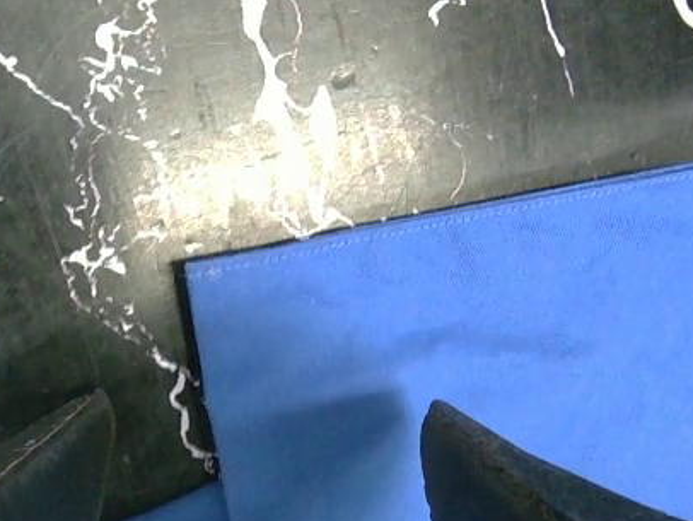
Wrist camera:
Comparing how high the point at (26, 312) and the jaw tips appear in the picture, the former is higher.
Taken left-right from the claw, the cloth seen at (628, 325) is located 0.10 m to the right.
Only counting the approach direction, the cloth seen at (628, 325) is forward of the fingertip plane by 0.03 m.
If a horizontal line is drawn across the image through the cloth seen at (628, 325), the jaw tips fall below it.
